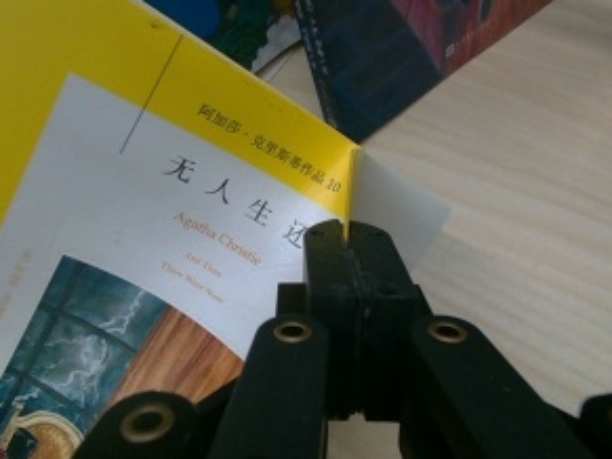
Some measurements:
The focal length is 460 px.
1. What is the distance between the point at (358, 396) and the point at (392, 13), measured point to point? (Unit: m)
About 0.167 metres apart.
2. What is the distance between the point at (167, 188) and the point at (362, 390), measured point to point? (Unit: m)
About 0.060 metres apart.
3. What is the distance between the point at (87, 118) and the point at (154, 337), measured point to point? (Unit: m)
About 0.050 metres apart.
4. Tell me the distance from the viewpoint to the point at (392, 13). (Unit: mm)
It's 192 millimetres away.
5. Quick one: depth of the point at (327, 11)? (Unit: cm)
That's 17.1 centimetres.
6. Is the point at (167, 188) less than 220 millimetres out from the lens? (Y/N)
Y
